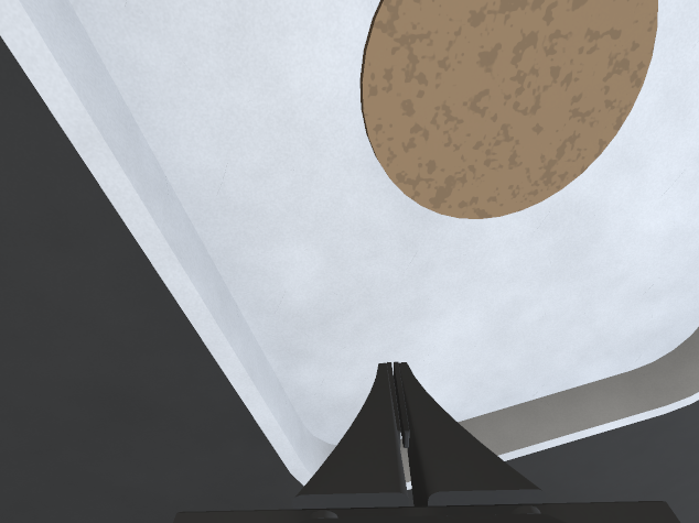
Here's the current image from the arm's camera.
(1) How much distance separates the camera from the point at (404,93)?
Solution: 11.5 centimeters
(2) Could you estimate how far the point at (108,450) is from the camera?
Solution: 18.7 centimeters
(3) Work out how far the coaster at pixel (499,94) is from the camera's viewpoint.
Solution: 11.9 centimeters
